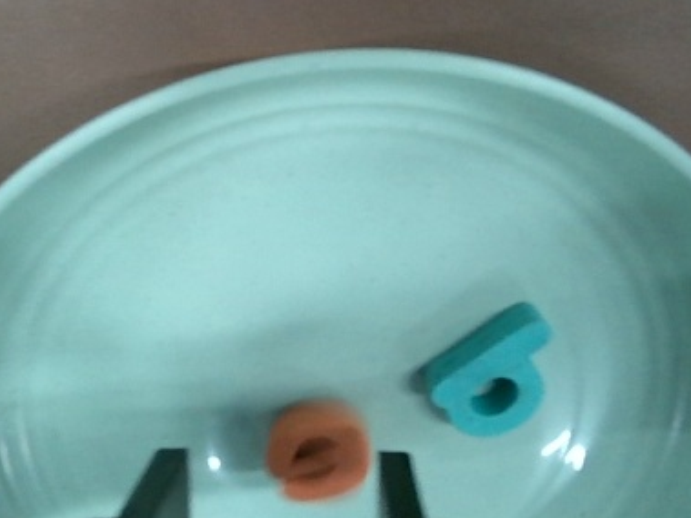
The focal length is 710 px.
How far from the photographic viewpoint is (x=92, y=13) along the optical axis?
0.132m

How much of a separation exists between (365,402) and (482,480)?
0.137 ft

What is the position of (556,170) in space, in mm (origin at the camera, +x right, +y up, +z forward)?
(44, 18, 146)

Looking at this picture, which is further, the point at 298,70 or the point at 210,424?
the point at 210,424

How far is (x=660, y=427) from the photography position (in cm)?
17.8

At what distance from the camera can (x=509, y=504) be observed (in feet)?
0.635

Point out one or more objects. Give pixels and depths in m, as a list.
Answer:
- green plate (20, 252): 0.137 m

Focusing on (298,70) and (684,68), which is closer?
(298,70)

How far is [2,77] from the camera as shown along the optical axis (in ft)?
0.447

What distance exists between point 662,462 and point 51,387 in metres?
0.151

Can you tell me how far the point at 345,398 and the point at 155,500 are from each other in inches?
2.13

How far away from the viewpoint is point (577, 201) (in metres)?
0.151

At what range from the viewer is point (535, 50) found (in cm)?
14.3

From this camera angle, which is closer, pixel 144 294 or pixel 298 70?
pixel 298 70

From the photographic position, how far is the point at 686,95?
0.150 m

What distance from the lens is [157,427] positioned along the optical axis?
172 millimetres

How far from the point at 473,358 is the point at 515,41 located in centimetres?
7.1

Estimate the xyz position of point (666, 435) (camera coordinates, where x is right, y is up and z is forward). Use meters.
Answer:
(0.080, -0.044, 0.178)
